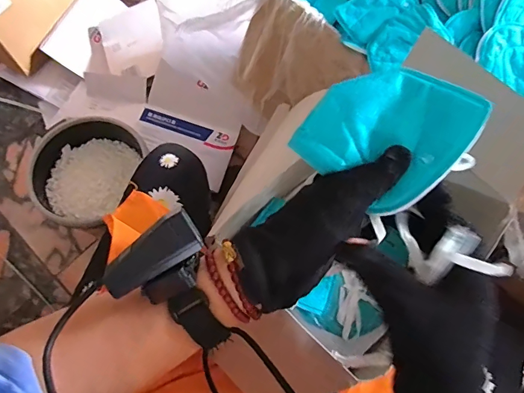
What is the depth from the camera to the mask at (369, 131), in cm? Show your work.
Edges: (468, 90), (369, 214)
Actual size across the view ≈ 12.0 cm
Size in pixels = √((468 - 369)² + (214 - 90)²) = 159 px
Focal length ≈ 410 px
Depth = focal length · actual size / size in pixels = 410 · 12.0 / 159 = 30.9 cm
